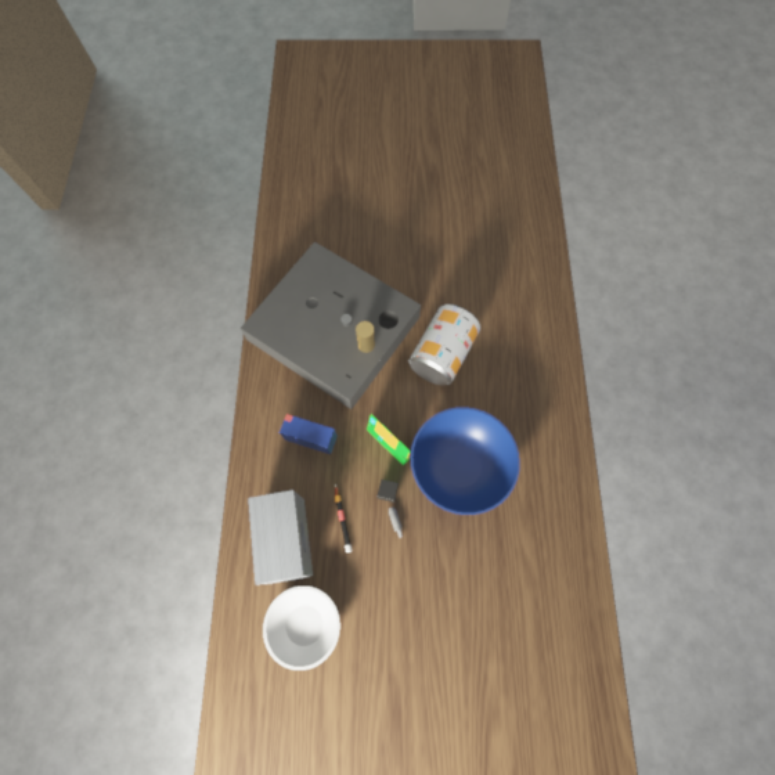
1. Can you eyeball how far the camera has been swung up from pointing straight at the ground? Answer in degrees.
20
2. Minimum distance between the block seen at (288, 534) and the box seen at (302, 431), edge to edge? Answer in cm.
7.6
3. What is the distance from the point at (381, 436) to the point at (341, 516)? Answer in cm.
13.2
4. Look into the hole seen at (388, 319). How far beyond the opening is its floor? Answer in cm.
2.9
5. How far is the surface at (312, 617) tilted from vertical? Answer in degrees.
89
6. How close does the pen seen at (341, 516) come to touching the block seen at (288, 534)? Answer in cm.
4.6
